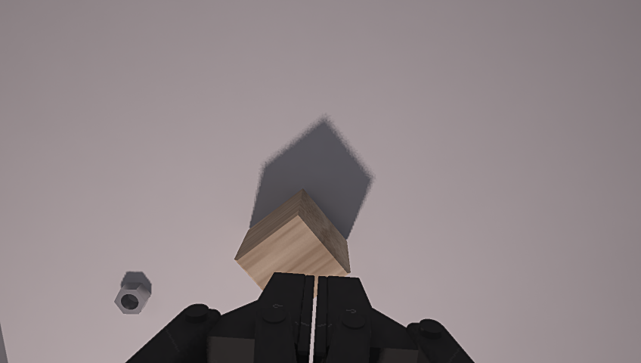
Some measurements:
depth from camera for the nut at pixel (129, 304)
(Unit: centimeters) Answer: 25 centimeters
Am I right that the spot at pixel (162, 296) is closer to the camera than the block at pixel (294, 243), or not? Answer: nope
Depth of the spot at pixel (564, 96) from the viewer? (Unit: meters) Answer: 0.22 meters
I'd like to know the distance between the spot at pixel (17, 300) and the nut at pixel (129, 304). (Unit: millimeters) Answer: 71 millimeters
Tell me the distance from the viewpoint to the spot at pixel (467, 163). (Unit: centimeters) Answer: 23 centimeters
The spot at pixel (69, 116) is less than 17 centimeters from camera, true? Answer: nope
